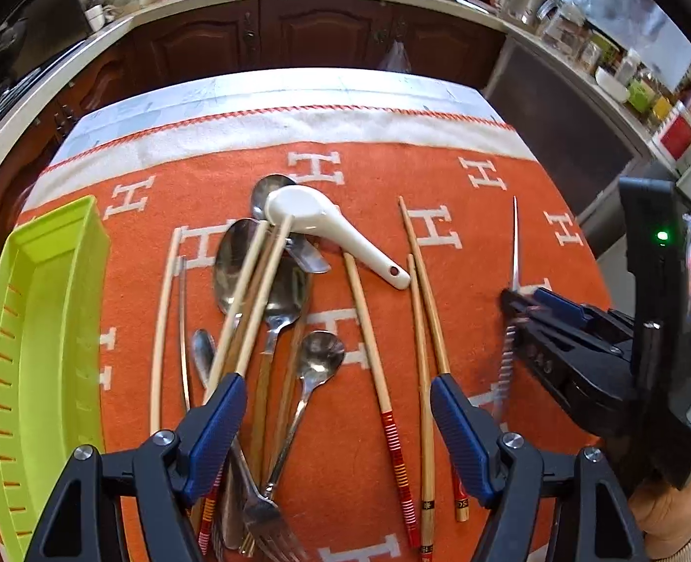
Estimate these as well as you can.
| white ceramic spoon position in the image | (322, 218) |
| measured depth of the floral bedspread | floral bedspread not found |
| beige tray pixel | no beige tray in view |
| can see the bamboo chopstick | yes |
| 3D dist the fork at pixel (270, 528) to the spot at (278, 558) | 2 centimeters |
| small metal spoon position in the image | (319, 356) |
